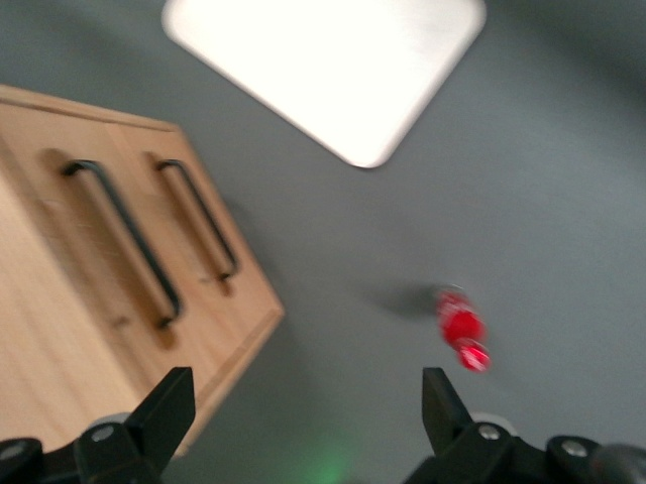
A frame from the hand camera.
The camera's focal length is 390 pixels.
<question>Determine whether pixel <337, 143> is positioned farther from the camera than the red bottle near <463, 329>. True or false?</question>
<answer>true</answer>
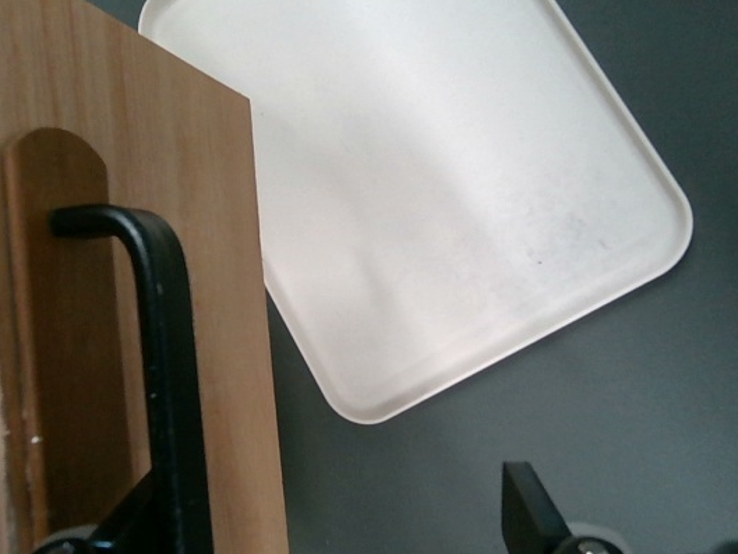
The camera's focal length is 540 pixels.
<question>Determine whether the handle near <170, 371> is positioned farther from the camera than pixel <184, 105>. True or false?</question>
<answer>false</answer>
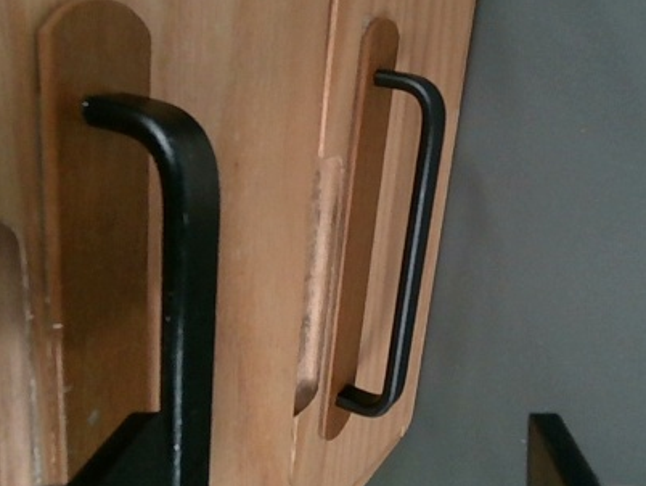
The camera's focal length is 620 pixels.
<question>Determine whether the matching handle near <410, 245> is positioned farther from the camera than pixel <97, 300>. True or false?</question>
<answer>true</answer>
